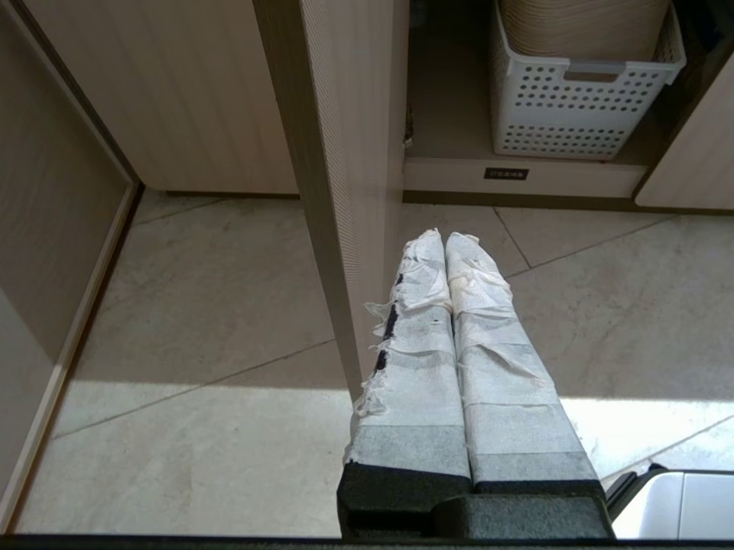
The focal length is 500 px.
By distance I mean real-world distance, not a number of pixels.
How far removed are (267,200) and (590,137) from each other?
0.568m

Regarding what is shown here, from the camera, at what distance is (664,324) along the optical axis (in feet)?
2.483

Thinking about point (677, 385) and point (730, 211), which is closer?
point (677, 385)

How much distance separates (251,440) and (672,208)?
817 mm

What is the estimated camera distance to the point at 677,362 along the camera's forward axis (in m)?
0.724

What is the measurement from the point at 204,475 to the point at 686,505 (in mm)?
573

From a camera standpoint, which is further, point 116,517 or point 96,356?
point 96,356

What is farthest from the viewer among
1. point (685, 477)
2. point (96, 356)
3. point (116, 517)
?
point (96, 356)

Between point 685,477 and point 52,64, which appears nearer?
point 685,477

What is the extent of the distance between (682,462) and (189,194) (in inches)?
35.72

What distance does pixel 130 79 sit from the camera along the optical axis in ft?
2.298

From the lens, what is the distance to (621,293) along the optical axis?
2.582 ft

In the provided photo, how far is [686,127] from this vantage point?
0.666 metres

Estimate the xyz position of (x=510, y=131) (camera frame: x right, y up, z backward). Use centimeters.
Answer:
(23.4, 23.4, -79.7)

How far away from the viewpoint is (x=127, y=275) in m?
0.841

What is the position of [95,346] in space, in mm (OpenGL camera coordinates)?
(-413, -109, -779)

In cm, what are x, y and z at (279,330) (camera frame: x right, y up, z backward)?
(-13.6, -8.6, -78.1)

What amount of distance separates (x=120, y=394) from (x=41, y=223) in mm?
260

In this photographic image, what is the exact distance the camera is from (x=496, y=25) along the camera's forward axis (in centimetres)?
73.3

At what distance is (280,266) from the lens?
83.8 centimetres

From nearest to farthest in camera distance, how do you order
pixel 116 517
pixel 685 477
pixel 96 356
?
pixel 685 477 < pixel 116 517 < pixel 96 356

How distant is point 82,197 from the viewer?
0.780 meters

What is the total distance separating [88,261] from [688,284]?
0.970 m
